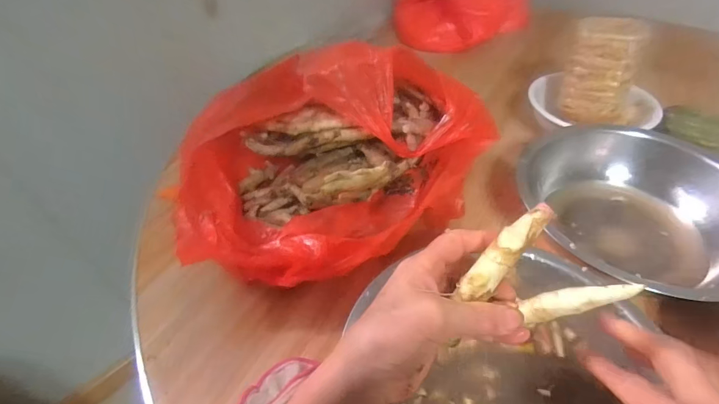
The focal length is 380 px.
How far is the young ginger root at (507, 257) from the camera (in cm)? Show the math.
Opposite edges: (546, 204), (464, 301)
Real size ~ 9.0 cm
Apparent size = sqrt((546 - 464)**2 + (301 - 204)**2) = 127 px
Distance = focal length * real size / apparent size = 380 * 9.0 / 127 = 26.9 cm
